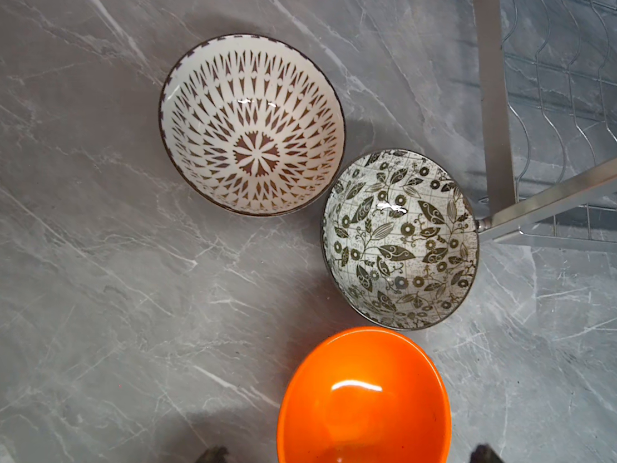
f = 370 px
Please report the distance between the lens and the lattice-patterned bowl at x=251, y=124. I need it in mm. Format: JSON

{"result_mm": 288}

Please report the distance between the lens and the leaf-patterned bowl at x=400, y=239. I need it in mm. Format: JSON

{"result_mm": 296}

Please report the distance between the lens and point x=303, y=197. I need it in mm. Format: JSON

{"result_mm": 248}

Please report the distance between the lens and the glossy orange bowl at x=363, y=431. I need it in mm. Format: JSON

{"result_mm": 254}

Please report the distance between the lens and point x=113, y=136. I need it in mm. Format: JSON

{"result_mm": 283}

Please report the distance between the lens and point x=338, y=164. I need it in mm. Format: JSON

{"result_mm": 245}

